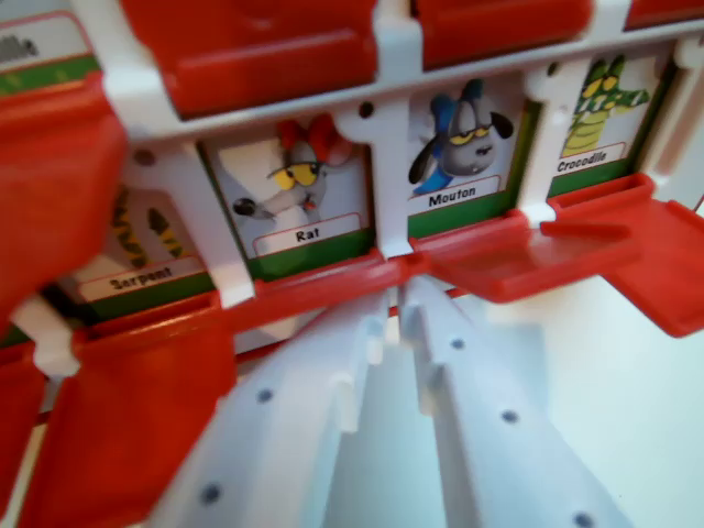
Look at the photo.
- Compute the depth of point (553, 340) in camera coordinates. In inches, please. Number only.
= 4.1
- Please compute the straight-line distance between the Rat card near (296, 194) and point (553, 340). In inches, please. Number only.
= 3.2
- what is distance of the Rat card near (296, 194) to the camera
In inches, please. Number only.
= 2.7
- Say how far point (409, 206) is from point (403, 363). In inches, please. Number only.
= 1.7
- What distance separates point (591, 323) from the camera (inches)? Number only.
= 4.1
- Give me the depth of point (409, 206). In inches, please. Number only.
= 3.1
- Measure the straight-line distance from point (372, 413) to point (627, 440). In inches, please. Number only.
= 2.8
